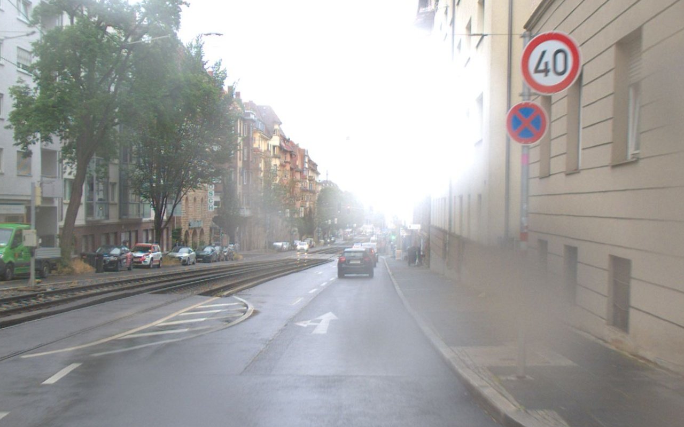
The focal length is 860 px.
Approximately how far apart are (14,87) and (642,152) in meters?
33.7

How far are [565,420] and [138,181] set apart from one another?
54.5 m

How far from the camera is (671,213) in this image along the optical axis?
9.59 metres

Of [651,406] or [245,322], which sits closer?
[651,406]

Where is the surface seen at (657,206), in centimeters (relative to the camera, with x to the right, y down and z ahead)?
(366, -8, 1014)

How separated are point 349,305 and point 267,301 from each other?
2.20 m

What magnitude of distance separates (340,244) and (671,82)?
3320 centimetres

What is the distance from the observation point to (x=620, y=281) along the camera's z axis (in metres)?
11.8

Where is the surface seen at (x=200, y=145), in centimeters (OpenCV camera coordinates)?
(-980, -448, 5979)

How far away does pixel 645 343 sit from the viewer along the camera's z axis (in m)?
10.3

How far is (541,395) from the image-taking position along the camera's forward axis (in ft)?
25.3

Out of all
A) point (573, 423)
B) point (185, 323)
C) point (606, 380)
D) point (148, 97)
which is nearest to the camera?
point (573, 423)

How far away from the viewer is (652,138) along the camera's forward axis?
34.0 feet

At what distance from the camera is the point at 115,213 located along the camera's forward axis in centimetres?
6385

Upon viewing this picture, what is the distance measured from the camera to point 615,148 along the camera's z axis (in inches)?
467

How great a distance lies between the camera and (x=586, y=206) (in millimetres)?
13532

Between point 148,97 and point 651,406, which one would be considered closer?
point 651,406

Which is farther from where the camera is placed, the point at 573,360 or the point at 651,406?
the point at 573,360

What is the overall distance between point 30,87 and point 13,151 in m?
7.33

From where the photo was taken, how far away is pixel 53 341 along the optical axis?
485 inches

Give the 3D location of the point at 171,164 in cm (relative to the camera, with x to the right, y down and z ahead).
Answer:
(-1242, -341, 6279)

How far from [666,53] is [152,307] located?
1210cm

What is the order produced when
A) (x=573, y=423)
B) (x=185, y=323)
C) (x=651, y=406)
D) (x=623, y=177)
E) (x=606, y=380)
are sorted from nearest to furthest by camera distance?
(x=573, y=423), (x=651, y=406), (x=606, y=380), (x=623, y=177), (x=185, y=323)
